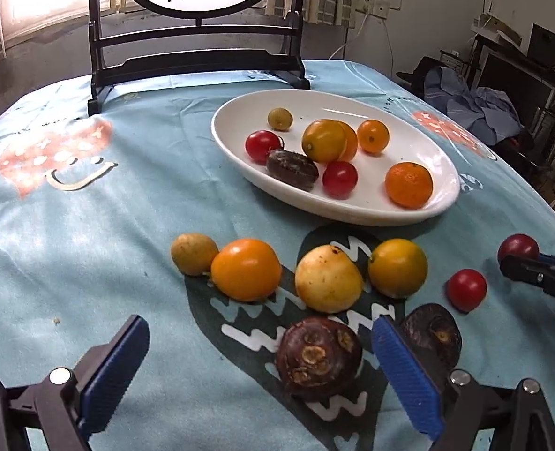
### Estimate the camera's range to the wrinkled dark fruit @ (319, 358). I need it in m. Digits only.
0.123

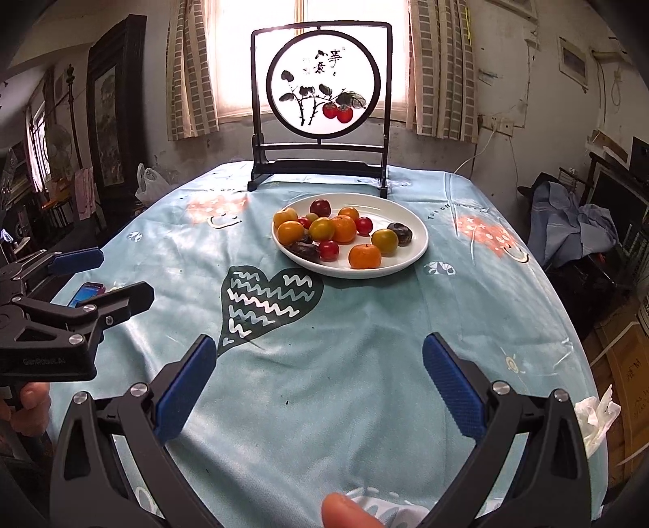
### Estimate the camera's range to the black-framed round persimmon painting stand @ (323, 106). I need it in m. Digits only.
0.531

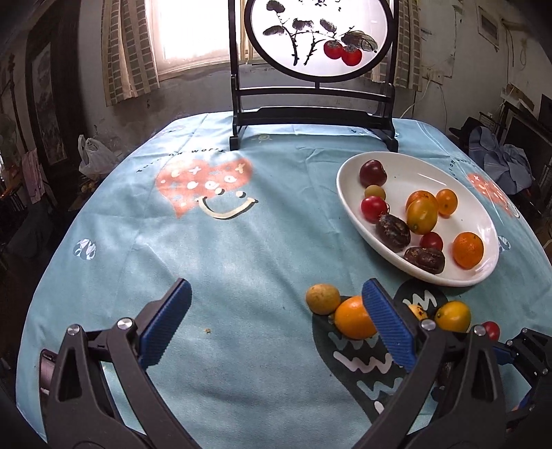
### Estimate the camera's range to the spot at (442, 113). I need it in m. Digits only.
0.865

